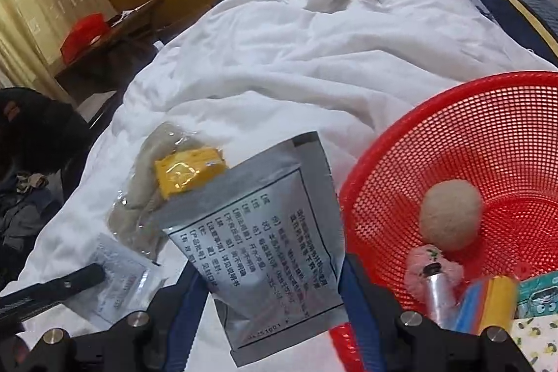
Could the gripper sweep through the whole left half of the photo and hit the beige ball? no
Would the beige ball be on the right or left hand side of a person looking over the camera's shoulder? right
